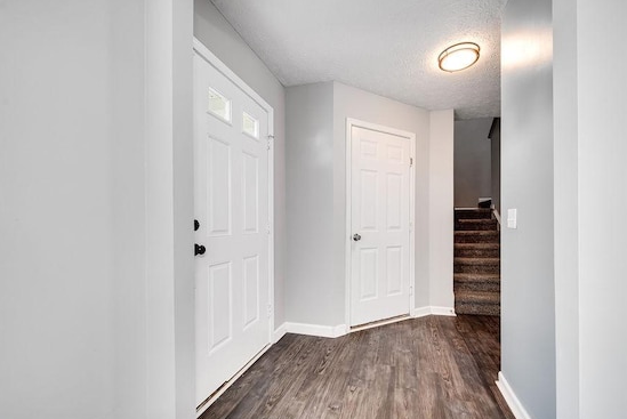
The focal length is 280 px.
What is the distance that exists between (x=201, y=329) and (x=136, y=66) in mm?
1358

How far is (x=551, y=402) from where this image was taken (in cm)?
109

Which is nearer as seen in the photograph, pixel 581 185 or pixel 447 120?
pixel 581 185

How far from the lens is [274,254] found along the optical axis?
2547mm

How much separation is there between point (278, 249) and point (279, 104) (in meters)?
1.38

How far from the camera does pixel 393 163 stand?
304 centimetres

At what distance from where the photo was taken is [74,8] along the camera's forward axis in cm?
106

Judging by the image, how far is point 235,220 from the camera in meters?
2.00

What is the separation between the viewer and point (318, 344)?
2429 millimetres

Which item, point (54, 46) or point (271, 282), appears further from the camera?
point (271, 282)

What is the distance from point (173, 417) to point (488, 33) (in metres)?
2.94

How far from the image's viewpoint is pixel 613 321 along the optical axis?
0.73 m

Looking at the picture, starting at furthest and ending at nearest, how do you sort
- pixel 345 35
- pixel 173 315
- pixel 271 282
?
pixel 271 282 > pixel 345 35 > pixel 173 315

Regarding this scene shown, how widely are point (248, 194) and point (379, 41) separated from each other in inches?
59.4

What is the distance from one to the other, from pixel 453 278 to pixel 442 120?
195 centimetres

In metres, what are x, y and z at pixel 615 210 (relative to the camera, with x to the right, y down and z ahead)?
(0.88, 0.00, 0.74)

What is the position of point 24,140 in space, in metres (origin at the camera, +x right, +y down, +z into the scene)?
(-0.86, -0.20, 0.92)

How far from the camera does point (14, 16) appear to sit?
0.91m

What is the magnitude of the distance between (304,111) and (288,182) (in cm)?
71

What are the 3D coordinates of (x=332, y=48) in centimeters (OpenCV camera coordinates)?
(16, -124, 221)

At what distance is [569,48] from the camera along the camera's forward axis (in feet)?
2.66

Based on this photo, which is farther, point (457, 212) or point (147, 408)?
point (457, 212)

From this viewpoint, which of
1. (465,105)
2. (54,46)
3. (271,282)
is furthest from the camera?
(465,105)
